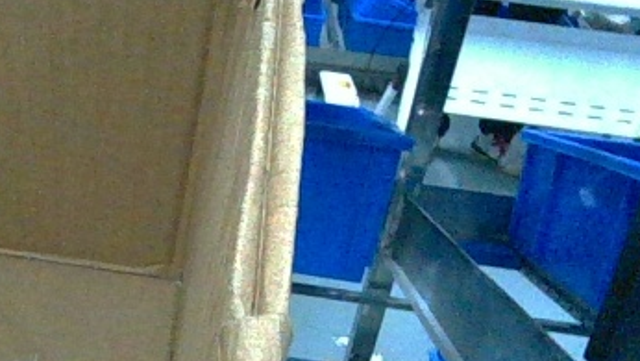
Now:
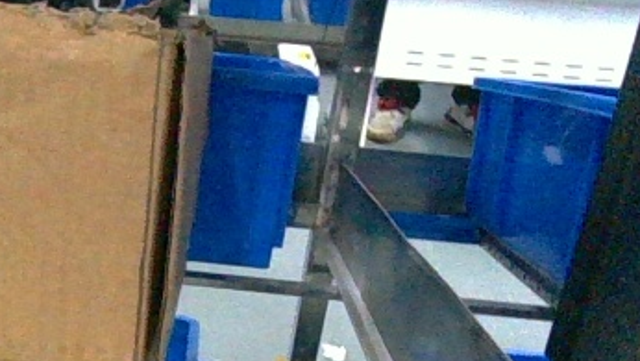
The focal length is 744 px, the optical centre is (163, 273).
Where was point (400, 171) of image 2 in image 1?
[454, 205]
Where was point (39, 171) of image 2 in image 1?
hidden
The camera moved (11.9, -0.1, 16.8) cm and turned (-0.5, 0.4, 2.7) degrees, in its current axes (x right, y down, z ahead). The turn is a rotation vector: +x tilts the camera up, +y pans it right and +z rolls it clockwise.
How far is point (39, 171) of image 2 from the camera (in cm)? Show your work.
Same point in image 1: hidden, so can't triangulate
Depth ≈ 28.9 cm
